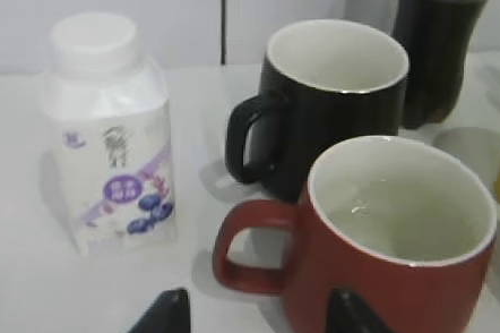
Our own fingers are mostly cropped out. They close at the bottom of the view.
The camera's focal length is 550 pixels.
Distance from the end of the fingers to the cup @ 375,261, please. -> 9.8 cm
